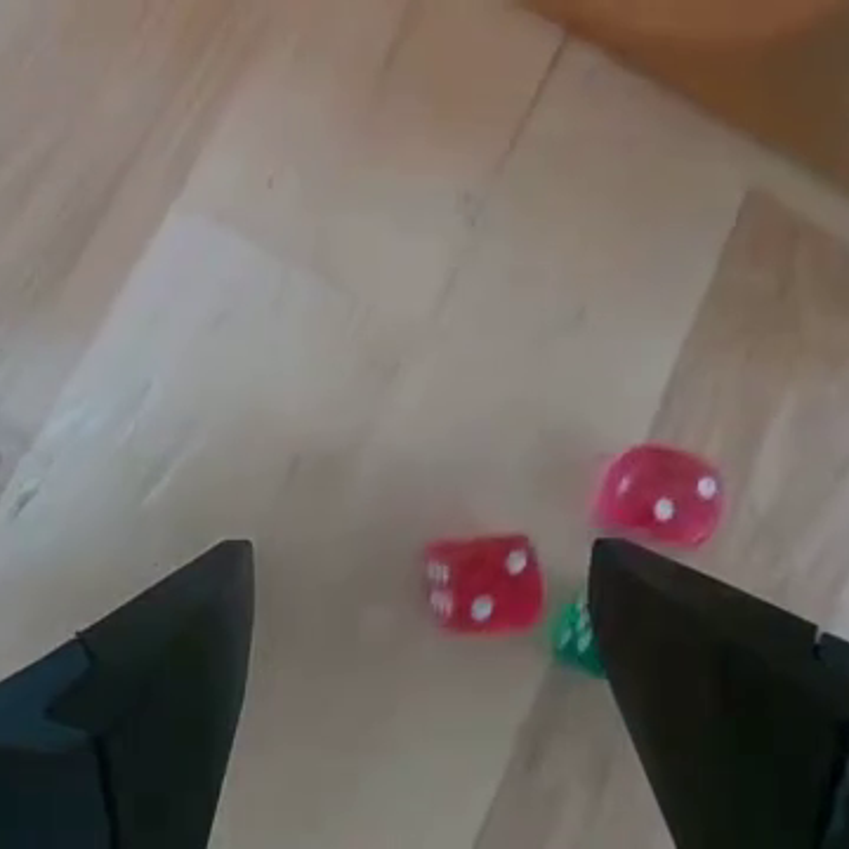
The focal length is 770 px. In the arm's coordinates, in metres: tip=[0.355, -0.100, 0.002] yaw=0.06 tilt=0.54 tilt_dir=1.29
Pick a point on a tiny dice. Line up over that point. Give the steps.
Tiny dice: pixel (484, 586)
Going straight down, the gripper lands at: (424, 565)
Offset right in the picture ≈ 0.008 m
Offset up in the picture ≈ -0.002 m
Picture right, in the arm's axes = (cos(yaw), sin(yaw)) = (cos(0.06), sin(0.06)) = (0.998, 0.060)
Picture up, in the arm's axes = (-sin(yaw), cos(yaw)) = (-0.060, 0.998)
Move = offset right × picture right + offset up × picture up = 0.008 × (0.998, 0.060) + (-0.002) × (-0.060, 0.998) = (0.008, -0.002) m
Target = tip + move = (0.355, -0.100) + (0.008, -0.002) = (0.363, -0.102) m
Distance to move = √(0.008² + (-0.002)²) = 0.008 m
Lined up before moving (within 0.02 m)? 0.008 < 0.02, so yes
